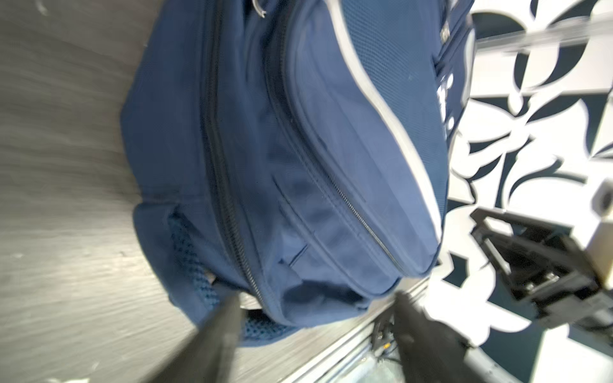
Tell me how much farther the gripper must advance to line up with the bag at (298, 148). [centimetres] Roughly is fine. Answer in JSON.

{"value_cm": 4}

